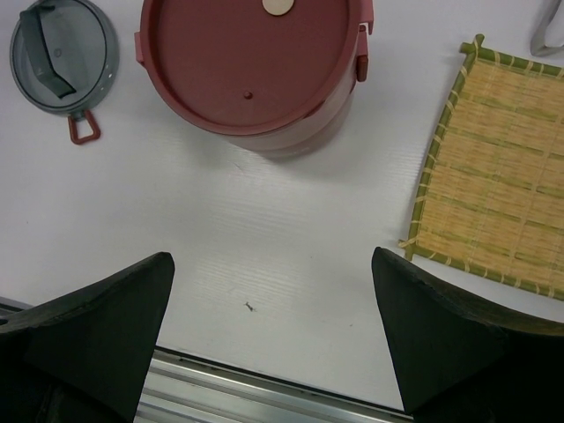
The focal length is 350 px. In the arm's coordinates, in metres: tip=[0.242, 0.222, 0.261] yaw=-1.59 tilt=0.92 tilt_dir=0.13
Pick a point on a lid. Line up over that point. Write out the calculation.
Lid: at (243, 66)
Spot straight below the gripper: (321, 238)
Gap right in the picture ≈ -0.035 m
Gap up in the picture ≈ 0.120 m
Picture right, in the arm's axes = (cos(yaw), sin(yaw)) = (cos(-1.59), sin(-1.59)) = (-0.019, -1.000)
Picture up, in the arm's axes = (-sin(yaw), cos(yaw)) = (1.000, -0.019)
Move = gap right · picture right + gap up · picture up = -0.035 · (-0.019, -1.000) + 0.120 · (1.000, -0.019) = (0.121, 0.033) m
Goal = tip + move = (0.242, 0.222) + (0.121, 0.033) = (0.363, 0.255) m
Length of the move = √(0.121² + 0.033²) = 0.125 m
Lined up before the move (within 0.02 m)? 0.125 ≥ 0.02, so no
